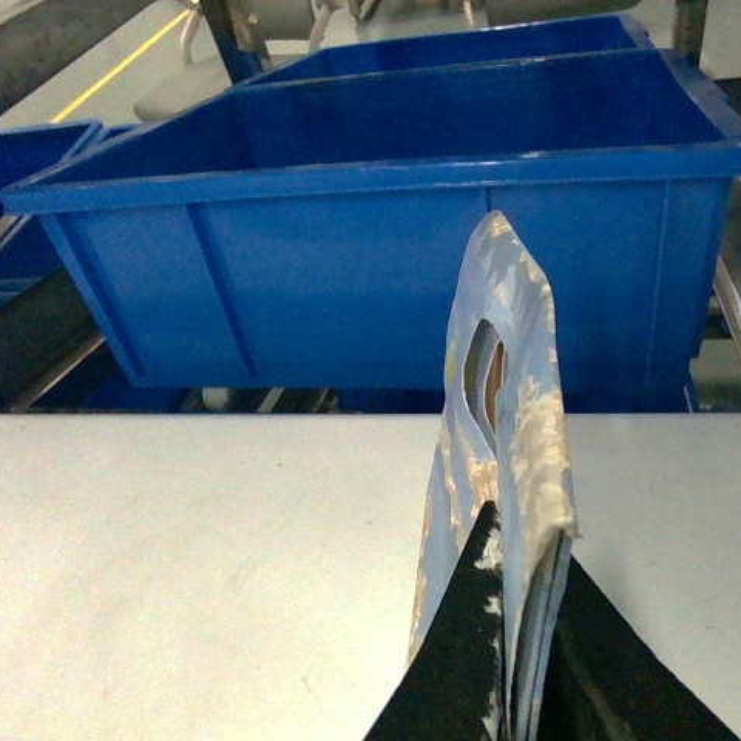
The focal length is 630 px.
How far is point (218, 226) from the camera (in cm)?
39.6
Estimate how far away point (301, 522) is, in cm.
34.4
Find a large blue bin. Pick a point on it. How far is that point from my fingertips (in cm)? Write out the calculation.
Where the fingertips would meet: at (502, 527), depth ≈ 10.0 cm
Large blue bin: at (270, 238), depth ≈ 39.1 cm
Forward = object depth - fingertip depth = 39.1 - 10.0 = 29.1 cm
Right of the fingertips ≈ -12.0 cm
Down from the fingertips ≈ -11.6 cm
Distance = sqrt(forward^2 + right^2 + down^2) = sqrt(29.1^2 + (-12.0)^2 + (-11.6)^2) = 33.5 cm
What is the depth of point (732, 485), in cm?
32.1
